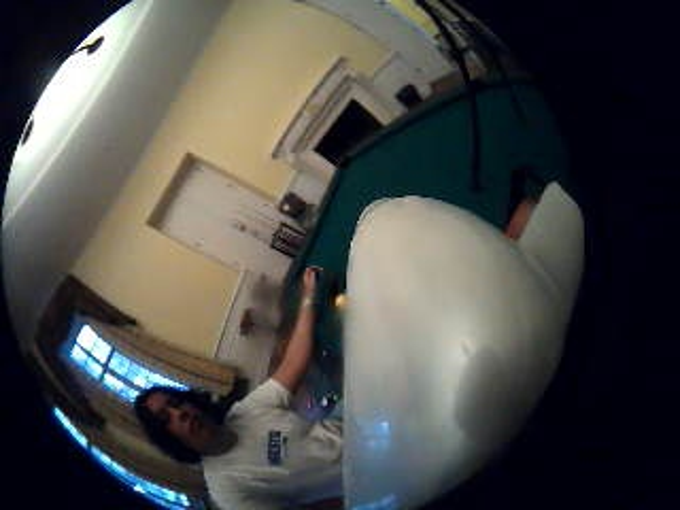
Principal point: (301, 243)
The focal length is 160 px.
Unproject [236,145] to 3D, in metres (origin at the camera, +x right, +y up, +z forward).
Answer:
(-1.144, 1.754, 2.523)

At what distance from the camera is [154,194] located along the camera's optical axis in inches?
89.83

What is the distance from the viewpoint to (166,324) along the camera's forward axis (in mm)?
1786

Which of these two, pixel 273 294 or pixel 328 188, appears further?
pixel 273 294

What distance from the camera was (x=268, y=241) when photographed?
10.137ft

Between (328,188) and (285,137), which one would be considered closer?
(328,188)

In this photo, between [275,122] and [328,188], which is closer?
[328,188]

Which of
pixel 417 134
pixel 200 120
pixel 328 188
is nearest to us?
pixel 417 134

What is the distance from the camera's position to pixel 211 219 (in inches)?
108.16

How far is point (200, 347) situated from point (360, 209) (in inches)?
106.91

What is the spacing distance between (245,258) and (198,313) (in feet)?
4.085

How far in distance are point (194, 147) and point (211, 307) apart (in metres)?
2.821

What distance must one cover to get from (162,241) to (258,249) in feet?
5.595

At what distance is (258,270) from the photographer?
2.942 meters

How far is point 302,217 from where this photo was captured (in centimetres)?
303.3

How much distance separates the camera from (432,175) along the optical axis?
491 millimetres

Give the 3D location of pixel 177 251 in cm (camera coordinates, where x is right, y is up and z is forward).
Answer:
(-203.1, -13.3, 228.1)

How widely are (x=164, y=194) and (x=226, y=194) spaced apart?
1189mm

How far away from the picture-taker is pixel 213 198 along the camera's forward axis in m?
2.794

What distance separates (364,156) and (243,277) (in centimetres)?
249.5

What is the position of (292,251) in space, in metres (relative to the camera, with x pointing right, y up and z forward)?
(-0.167, -0.150, 3.046)

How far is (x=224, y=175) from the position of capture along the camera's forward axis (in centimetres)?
287.9

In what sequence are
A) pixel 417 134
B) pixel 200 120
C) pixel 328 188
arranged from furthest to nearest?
pixel 200 120 > pixel 328 188 > pixel 417 134
